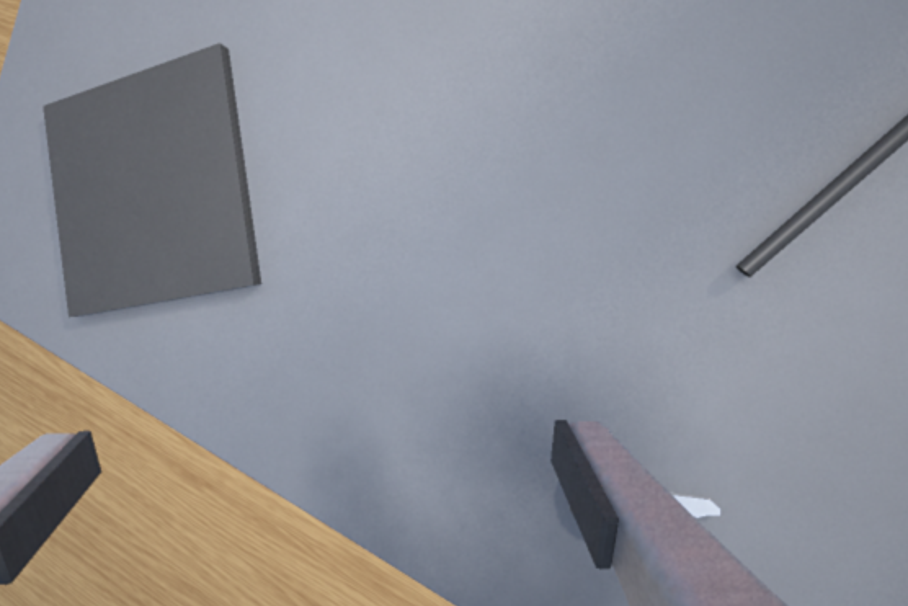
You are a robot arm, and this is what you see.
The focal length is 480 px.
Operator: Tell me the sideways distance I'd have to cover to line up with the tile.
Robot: Left by 102 mm.
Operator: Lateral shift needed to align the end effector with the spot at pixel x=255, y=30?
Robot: Left by 52 mm.
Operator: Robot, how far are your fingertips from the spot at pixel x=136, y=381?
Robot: 198 mm.
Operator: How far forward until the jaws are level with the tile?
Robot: 161 mm.
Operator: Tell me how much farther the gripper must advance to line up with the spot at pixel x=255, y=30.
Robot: 174 mm.
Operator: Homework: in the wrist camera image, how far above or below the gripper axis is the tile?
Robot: Up by 16 mm.
